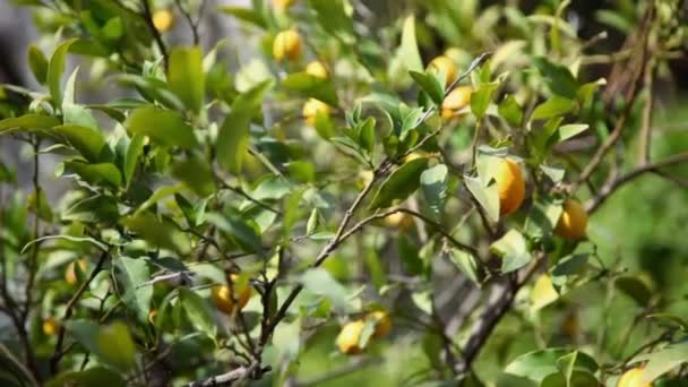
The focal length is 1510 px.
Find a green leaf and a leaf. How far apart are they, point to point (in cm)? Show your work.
Green leaf: pixel (239, 127), depth ≈ 82.9 cm
Leaf: pixel (547, 363), depth ≈ 105.2 cm
Offset across the image ≈ 25.2 cm
Depth offset = 105.2 - 82.9 = 22.3 cm
Distance = sqrt(offset across the image^2 + depth offset^2) = sqrt(25.2^2 + 22.3^2) = 33.7 cm
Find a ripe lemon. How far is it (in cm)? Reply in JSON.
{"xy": [509, 186], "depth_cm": 102.0}
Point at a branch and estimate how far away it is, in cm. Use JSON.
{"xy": [70, 311], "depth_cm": 99.9}
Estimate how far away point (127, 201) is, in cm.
95.0
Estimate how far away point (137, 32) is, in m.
1.236
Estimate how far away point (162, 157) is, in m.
1.015
